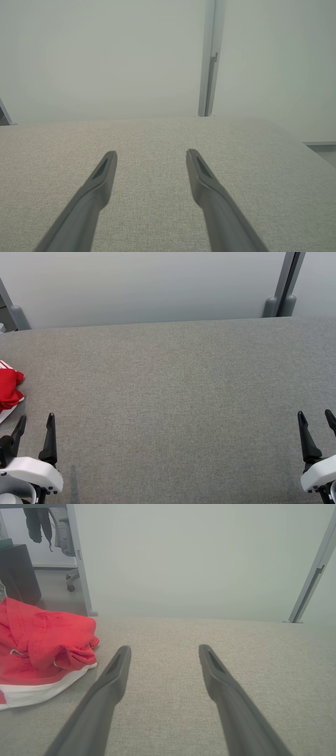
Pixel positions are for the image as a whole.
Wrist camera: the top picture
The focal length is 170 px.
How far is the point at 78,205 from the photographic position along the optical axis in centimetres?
6.2

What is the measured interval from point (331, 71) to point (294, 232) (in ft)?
2.777

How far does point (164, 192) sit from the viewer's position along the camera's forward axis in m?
0.254

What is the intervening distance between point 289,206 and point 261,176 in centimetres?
5.8

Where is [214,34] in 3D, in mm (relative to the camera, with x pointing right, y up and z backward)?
(175, 345, -703)

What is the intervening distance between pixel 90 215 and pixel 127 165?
247mm

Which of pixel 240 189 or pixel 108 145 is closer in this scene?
pixel 240 189

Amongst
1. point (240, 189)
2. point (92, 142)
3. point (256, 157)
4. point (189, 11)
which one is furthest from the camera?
point (189, 11)

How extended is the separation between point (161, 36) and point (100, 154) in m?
0.549

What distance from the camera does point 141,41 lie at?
0.695 m

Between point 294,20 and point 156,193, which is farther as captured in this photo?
point 294,20

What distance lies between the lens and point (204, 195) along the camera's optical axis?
0.262 feet

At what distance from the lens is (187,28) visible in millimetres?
687

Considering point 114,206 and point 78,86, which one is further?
point 78,86

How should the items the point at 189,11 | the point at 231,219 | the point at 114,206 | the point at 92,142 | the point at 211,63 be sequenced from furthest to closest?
the point at 211,63 → the point at 189,11 → the point at 92,142 → the point at 114,206 → the point at 231,219

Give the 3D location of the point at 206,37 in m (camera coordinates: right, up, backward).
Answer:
(0.146, 0.338, -0.705)

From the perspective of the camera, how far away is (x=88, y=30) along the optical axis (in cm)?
66.6

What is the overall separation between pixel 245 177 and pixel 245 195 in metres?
0.039

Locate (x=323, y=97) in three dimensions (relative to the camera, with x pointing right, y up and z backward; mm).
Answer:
(693, 126, -834)

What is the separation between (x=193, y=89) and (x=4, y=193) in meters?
0.720

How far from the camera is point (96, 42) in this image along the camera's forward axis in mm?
686

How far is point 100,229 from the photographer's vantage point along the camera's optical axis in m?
0.201

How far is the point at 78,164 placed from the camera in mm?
303
